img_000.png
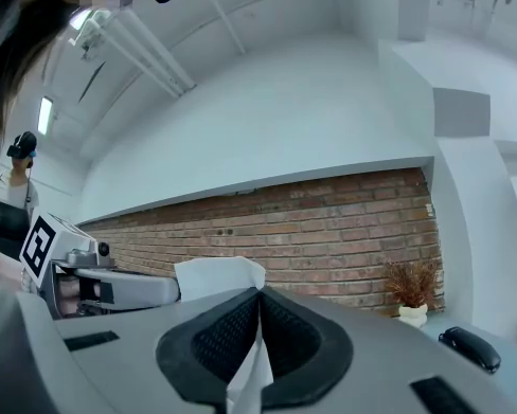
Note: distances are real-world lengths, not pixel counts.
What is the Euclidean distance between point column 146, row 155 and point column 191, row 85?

91 cm.

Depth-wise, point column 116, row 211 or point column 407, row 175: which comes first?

Point column 407, row 175.

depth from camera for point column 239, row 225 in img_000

90 cm.

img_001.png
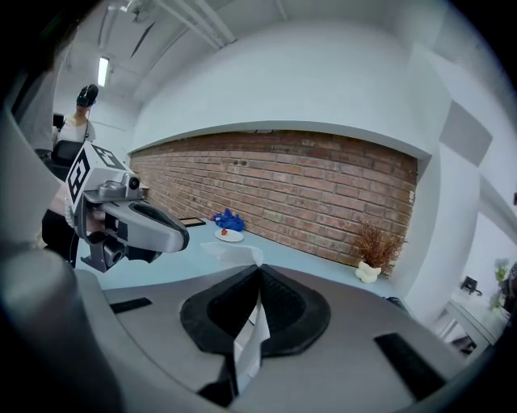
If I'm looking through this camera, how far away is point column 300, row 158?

66 cm.

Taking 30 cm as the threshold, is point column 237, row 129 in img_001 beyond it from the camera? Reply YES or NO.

YES.

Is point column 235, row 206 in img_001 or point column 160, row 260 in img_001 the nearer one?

Point column 160, row 260 in img_001.

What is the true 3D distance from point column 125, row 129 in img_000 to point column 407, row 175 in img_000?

367 cm.

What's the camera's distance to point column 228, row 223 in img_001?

75 cm.

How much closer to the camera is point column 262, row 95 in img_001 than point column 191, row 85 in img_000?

86 cm.

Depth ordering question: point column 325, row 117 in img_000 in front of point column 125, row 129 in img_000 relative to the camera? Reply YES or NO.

YES.

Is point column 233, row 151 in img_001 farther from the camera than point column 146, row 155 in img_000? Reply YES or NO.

NO.

